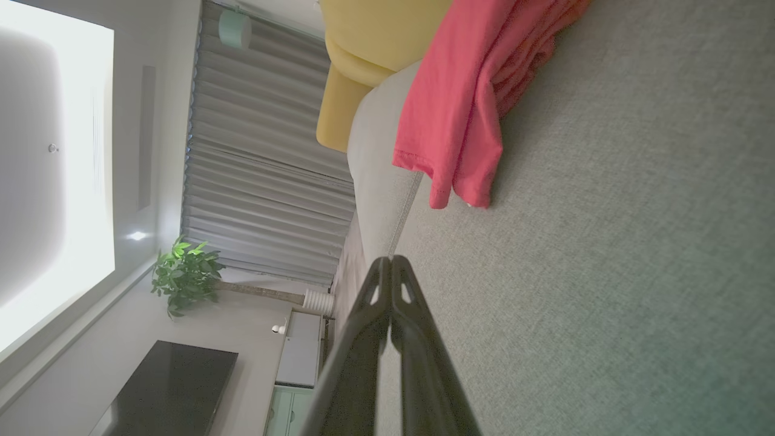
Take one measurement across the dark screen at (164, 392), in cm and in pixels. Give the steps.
Real size: about 71.9 cm
Opposite edges: (123, 386), (219, 402)
Size in pixels = sqrt((219 - 123)^2 + (402 - 386)^2) = 97 px
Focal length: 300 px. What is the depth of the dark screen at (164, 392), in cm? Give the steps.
Distance = focal length * real size / size in pixels = 300 * 71.9 / 97 = 222.4 cm
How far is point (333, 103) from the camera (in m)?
2.617
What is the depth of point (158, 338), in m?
2.762
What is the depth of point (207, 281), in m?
3.315
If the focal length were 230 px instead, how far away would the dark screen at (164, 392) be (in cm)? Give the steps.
Distance = focal length * real size / size in pixels = 230 * 71.9 / 97 = 170.5 cm
